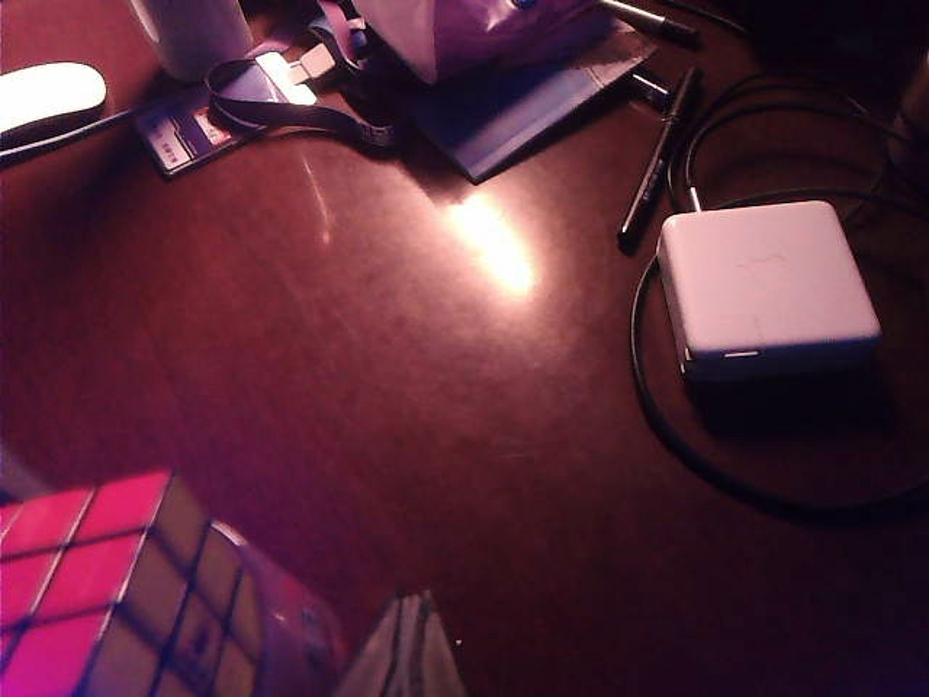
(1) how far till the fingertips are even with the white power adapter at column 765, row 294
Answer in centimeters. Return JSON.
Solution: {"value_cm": 19.8}
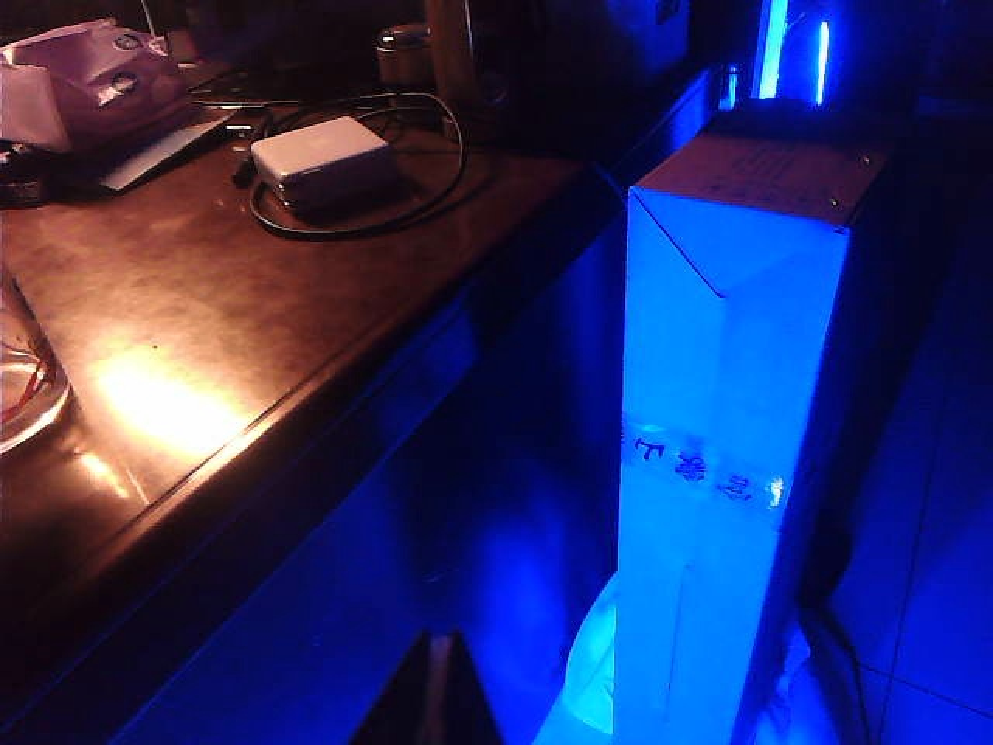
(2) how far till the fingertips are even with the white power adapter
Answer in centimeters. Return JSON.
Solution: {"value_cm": 40.0}
